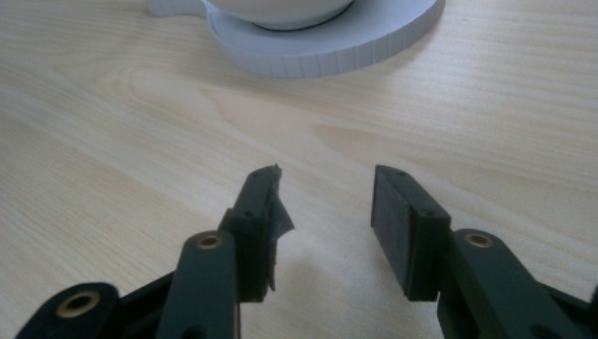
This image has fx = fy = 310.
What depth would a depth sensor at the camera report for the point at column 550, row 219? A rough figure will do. Around 11 centimetres
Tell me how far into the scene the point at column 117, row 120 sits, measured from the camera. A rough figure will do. Around 20 centimetres
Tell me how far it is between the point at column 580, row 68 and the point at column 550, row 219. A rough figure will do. Around 9 centimetres
